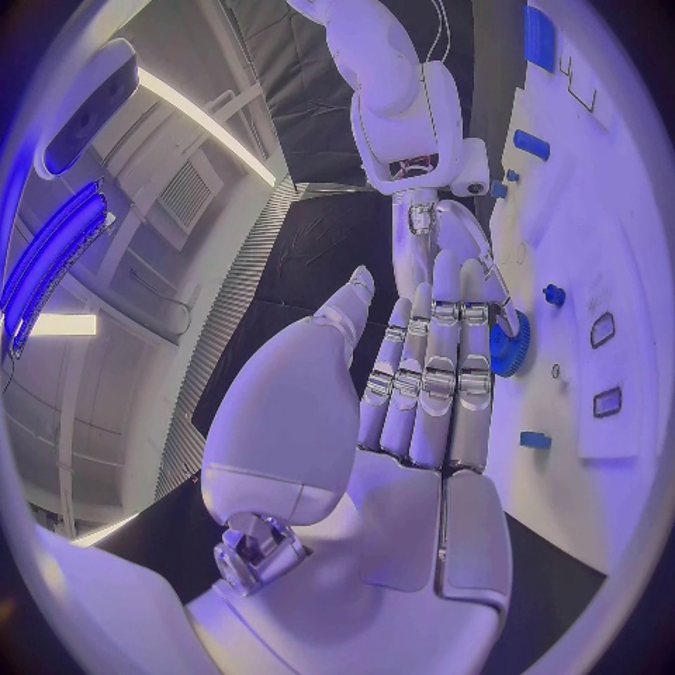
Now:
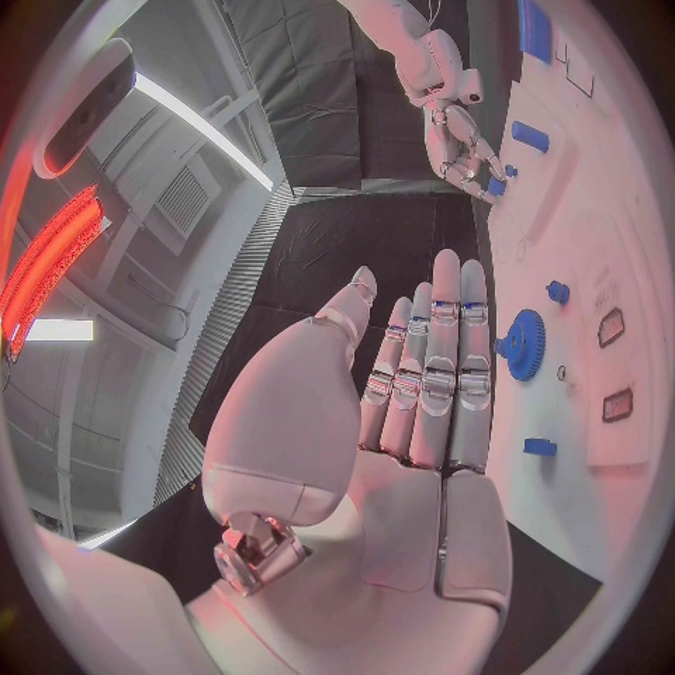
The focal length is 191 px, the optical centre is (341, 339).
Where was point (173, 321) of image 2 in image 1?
[175, 315]
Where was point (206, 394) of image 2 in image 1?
[208, 388]
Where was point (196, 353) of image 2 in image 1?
[198, 347]
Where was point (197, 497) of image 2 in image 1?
[198, 493]
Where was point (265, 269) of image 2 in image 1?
[267, 264]
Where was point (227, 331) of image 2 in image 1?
[228, 325]
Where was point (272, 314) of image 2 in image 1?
[274, 309]
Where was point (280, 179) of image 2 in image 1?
[283, 174]
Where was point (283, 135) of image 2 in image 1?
[286, 131]
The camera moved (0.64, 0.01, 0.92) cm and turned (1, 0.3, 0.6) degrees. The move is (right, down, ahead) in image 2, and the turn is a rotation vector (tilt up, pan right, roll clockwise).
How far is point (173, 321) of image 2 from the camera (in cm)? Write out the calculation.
In image 1: (175, 315)
Lens distortion: too large to triangulate
Estimated depth: about 143.0 cm
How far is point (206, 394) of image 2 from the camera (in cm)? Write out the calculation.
In image 1: (208, 388)
Lens distortion: too large to triangulate
Estimated depth: about 94.8 cm
